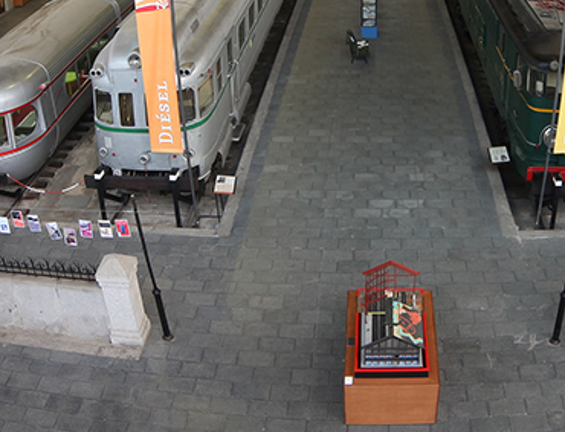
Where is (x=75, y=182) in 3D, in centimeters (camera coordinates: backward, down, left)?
(-1756, -76, 441)

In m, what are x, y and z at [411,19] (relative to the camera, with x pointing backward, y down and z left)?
(-27.93, -7.16, -4.68)

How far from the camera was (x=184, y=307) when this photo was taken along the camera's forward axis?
1368cm

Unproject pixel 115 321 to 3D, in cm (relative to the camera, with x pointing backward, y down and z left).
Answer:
(-1269, 160, 255)

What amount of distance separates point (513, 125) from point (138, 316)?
8.51 meters

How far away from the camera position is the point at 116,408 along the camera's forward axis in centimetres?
1185

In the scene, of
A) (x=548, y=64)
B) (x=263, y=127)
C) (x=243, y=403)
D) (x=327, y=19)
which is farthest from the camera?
(x=327, y=19)

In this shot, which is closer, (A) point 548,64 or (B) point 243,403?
(B) point 243,403

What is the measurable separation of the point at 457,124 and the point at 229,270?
803 cm

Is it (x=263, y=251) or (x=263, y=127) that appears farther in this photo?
(x=263, y=127)

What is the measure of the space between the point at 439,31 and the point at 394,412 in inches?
724

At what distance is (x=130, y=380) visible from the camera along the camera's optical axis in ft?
40.3

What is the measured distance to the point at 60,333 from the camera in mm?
13151

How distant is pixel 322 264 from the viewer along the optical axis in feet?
47.4

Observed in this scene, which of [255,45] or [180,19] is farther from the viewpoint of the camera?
[255,45]

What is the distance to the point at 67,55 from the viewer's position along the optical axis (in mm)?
17668

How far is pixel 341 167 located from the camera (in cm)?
1769

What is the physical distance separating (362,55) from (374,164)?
6826 millimetres

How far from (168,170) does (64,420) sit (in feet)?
18.2

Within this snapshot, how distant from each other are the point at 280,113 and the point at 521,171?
7223 millimetres

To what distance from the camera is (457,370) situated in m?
12.0

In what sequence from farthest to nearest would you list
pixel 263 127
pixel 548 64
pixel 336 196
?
pixel 263 127, pixel 336 196, pixel 548 64

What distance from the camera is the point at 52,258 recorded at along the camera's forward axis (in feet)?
49.3
